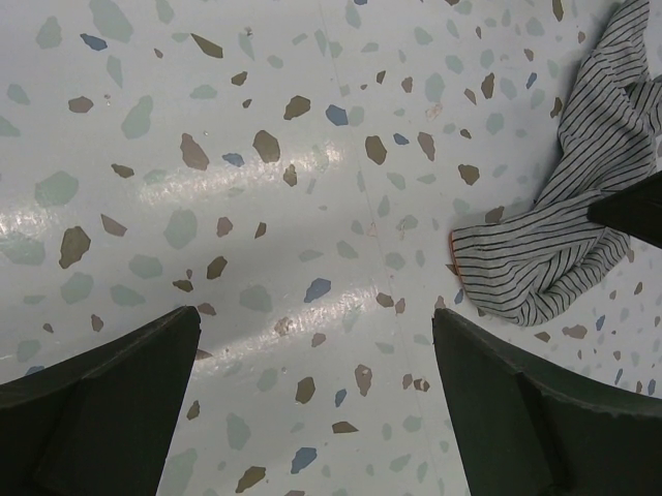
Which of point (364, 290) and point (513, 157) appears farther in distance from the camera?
point (513, 157)

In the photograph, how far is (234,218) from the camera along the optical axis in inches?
8.79

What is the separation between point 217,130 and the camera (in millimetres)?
219

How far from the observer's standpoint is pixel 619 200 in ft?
0.875

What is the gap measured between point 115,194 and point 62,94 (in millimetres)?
51

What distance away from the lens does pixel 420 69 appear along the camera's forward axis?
0.892ft

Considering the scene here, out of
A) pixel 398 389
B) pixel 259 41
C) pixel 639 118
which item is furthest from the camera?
pixel 639 118

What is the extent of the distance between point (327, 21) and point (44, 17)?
0.146 meters

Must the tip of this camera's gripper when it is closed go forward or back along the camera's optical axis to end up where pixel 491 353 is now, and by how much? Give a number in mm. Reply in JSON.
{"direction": "back", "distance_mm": 50}

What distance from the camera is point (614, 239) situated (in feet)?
1.012

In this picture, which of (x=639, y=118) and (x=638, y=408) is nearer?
(x=638, y=408)

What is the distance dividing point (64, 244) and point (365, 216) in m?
0.163

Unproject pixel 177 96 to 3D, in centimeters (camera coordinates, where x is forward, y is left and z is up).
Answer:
(21.0, 8.4, 8.1)

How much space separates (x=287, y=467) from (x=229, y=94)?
8.57 inches

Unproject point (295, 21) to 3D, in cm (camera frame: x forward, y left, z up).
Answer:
(23.5, 2.5, 13.6)

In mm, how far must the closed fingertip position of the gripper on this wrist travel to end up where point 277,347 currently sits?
96

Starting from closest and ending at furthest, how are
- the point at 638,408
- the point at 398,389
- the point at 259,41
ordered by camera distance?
the point at 638,408 < the point at 259,41 < the point at 398,389

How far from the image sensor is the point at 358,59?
9.96 inches

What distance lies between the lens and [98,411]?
8.5 cm

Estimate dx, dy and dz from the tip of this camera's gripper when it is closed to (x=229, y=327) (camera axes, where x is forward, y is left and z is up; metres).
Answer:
(0.075, 0.052, -0.018)

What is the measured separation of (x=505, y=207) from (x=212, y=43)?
0.228m

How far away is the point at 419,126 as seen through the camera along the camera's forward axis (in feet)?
0.894

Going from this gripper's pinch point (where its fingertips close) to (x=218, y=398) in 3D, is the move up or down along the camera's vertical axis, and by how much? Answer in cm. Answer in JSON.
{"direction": "down", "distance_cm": 5.7}

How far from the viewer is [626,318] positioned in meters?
0.369

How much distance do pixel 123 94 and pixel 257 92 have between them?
0.224ft

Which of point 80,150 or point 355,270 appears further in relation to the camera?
point 355,270

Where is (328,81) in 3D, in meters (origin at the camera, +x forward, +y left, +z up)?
(0.245, 0.006, 0.104)
